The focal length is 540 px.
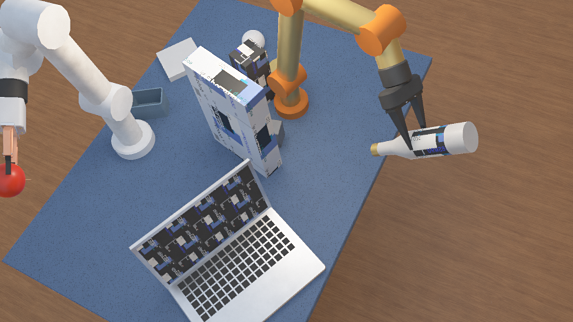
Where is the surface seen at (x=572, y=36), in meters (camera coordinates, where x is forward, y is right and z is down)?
(2.246, 1.186, -0.517)

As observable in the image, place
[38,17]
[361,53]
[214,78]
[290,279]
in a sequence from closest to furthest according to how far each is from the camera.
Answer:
[38,17] < [214,78] < [290,279] < [361,53]

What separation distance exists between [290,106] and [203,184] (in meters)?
0.305

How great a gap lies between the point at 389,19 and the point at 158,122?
734 millimetres

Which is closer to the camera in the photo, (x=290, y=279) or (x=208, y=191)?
(x=208, y=191)

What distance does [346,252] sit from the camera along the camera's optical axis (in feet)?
6.225

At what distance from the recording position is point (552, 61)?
2196 mm

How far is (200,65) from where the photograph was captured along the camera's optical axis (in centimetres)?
115.8

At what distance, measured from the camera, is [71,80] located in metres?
1.159

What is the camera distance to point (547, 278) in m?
1.773

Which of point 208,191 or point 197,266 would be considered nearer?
point 208,191

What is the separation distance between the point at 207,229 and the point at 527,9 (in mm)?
1856

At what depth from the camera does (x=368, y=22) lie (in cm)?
103.8

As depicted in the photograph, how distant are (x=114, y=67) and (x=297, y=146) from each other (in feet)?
4.551

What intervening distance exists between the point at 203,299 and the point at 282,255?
0.204 m

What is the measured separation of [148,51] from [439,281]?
1.610m

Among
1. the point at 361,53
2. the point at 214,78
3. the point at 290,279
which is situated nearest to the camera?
the point at 214,78

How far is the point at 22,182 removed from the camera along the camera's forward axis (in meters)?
1.073

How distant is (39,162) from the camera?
224.4 centimetres

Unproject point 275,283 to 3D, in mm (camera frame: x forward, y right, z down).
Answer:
(1214, -25, 276)

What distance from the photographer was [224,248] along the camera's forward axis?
127.0cm

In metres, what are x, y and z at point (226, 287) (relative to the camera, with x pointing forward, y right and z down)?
(1.222, -0.137, 0.287)

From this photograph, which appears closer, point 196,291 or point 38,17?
point 38,17
